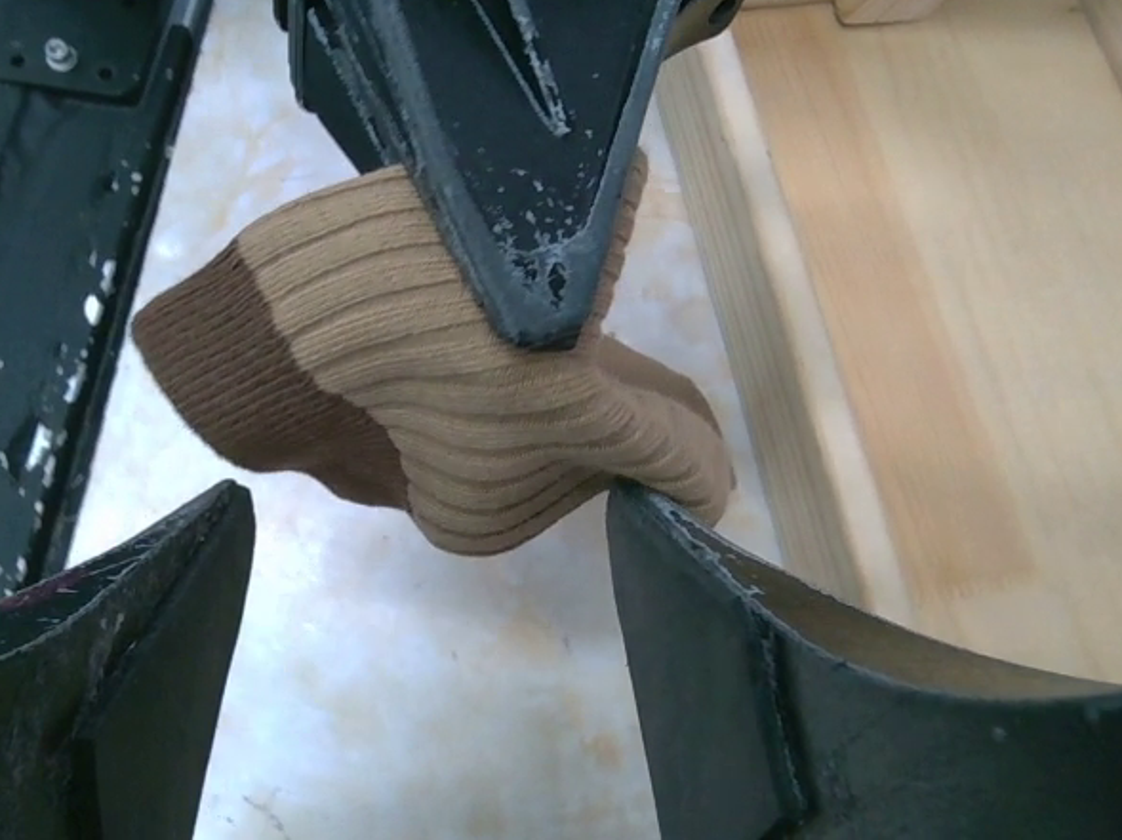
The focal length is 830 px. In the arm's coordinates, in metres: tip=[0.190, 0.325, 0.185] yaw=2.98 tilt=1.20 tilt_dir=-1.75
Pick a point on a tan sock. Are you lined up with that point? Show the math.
Tan sock: at (463, 425)
Where the gripper would land if lowered vertically: (430, 502)
Error right in the image ≈ 0.004 m
Error up in the image ≈ 0.007 m
Image right, in the arm's axes = (cos(yaw), sin(yaw)) = (cos(2.98), sin(2.98)) = (-0.987, 0.161)
Image up, in the arm's axes = (-sin(yaw), cos(yaw)) = (-0.161, -0.987)
Move = error right * image right + error up * image up = 0.004 * (-0.987, 0.161) + 0.007 * (-0.161, -0.987) = (-0.005, -0.006) m
Target = tip + move = (0.190, 0.325) + (-0.005, -0.006) = (0.185, 0.319) m
Distance to move = sqrt((-0.005)^2 + (-0.006)^2) = 0.008 m
Lined up (within 0.02 m)? 0.008 < 0.02, so yes
